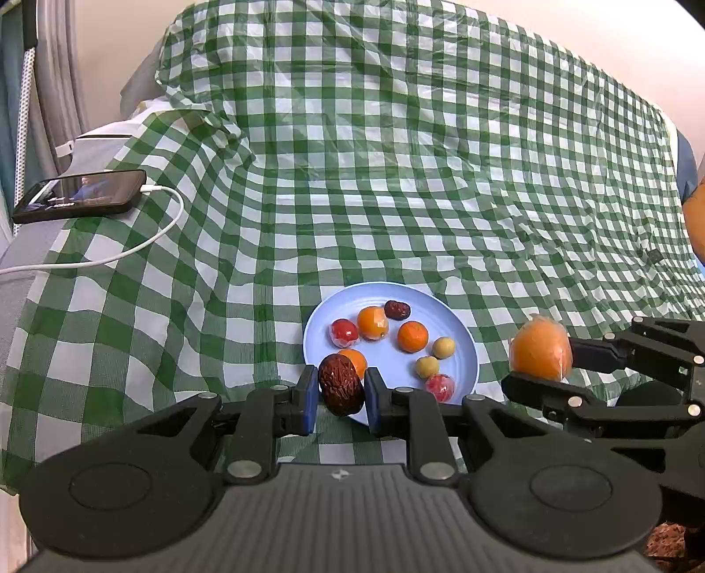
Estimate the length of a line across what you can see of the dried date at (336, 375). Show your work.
Physical span: about 2.9 cm
Endpoints: (330, 355), (349, 414)
Span in the image = sqrt((349 - 330)^2 + (414 - 355)^2) = 62 px
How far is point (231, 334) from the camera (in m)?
0.347
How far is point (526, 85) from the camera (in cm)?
59.7
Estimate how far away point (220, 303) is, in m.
0.369
